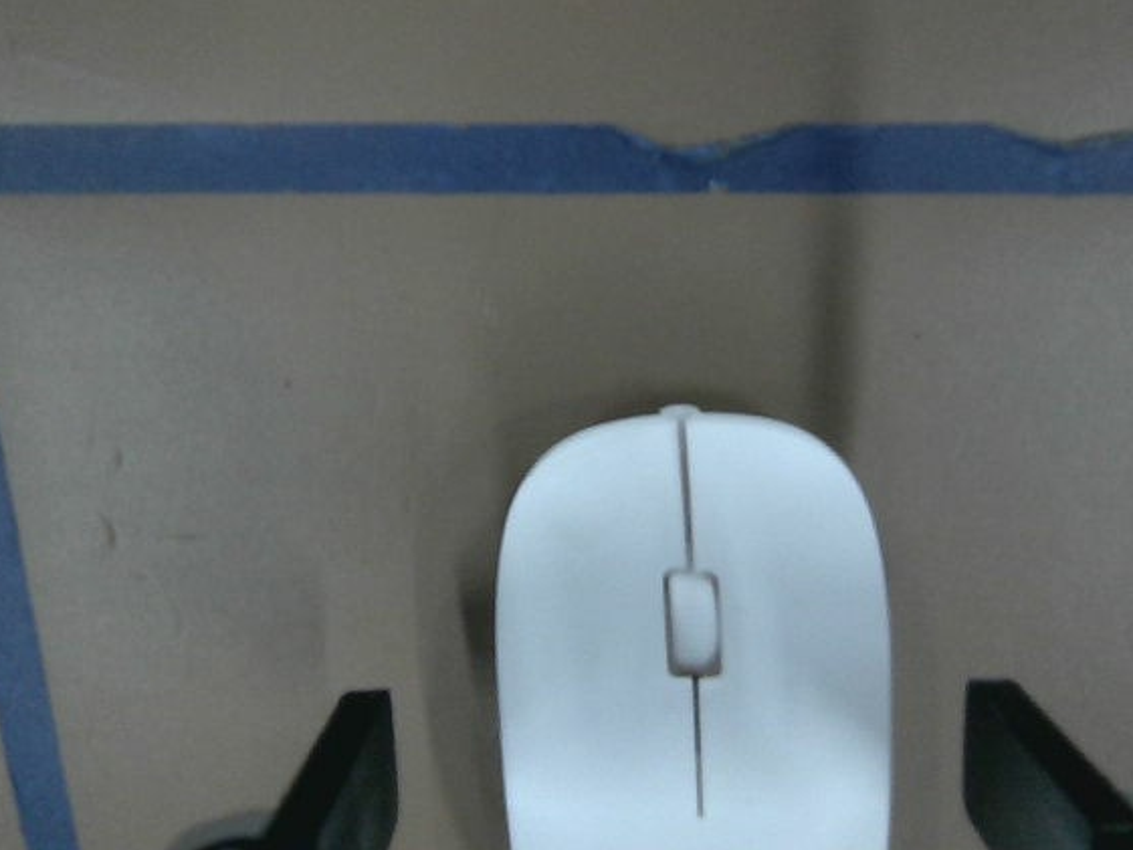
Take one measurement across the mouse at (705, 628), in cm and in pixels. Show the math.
Physical size ≈ 5.6 cm
Edge pixels: (495, 628), (887, 628)
Size in the image = 887 - 495 = 392 px
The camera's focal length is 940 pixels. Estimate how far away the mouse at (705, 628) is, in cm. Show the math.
Distance = focal length · physical size / size in the image = 940 · 5.6 / 392 = 13.4 cm
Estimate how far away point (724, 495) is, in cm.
13.2
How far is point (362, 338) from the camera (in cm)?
14.4
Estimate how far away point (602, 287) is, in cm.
14.1
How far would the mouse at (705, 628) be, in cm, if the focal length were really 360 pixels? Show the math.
Distance = focal length · physical size / size in the image = 360 · 5.6 / 392 = 5.1 cm
